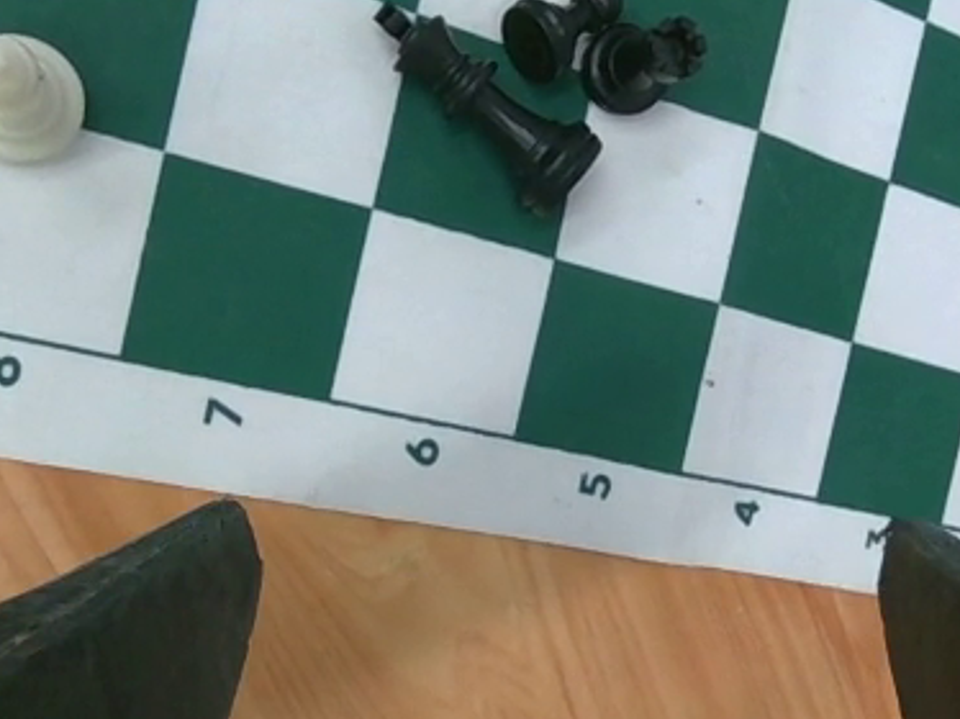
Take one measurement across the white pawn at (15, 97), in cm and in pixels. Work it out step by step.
Physical size ≈ 2.0 cm
Opposite edges: (15, 34), (15, 160)
Size in the image = 160 - 34 = 126 px
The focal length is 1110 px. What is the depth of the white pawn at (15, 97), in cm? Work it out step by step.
Depth = focal length * physical size / size in the image = 1110 * 2.0 / 126 = 17.6 cm
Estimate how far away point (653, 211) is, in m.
0.23
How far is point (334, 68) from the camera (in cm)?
19.9
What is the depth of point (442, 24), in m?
0.20
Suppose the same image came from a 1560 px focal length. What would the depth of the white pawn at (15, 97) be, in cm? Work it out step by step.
Depth = focal length * physical size / size in the image = 1560 * 2.0 / 126 = 24.8 cm
